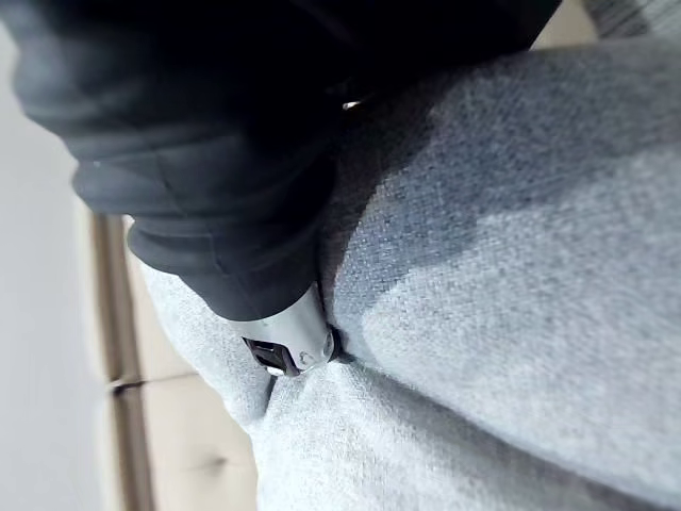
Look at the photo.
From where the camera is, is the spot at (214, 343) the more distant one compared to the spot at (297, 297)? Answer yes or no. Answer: yes
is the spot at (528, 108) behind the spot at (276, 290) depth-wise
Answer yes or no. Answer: no
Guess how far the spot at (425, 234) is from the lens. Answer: around 5.7cm
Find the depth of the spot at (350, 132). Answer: around 6.2cm
